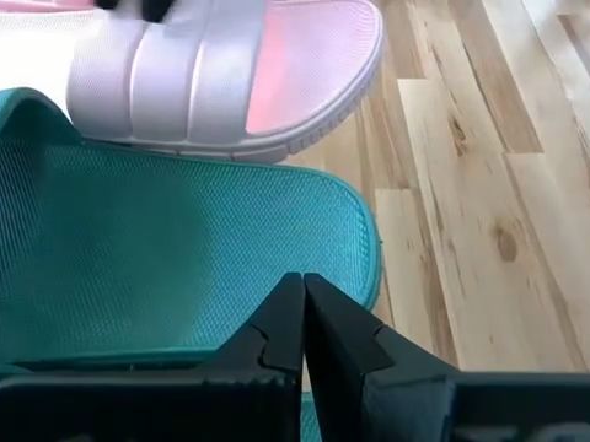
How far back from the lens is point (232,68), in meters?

approximately 0.142m

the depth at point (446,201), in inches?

approximately 14.6in

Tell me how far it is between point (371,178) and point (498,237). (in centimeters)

approximately 12.1cm

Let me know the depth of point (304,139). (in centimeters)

approximately 15.9cm

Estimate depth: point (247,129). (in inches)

approximately 6.0in

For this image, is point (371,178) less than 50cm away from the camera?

yes

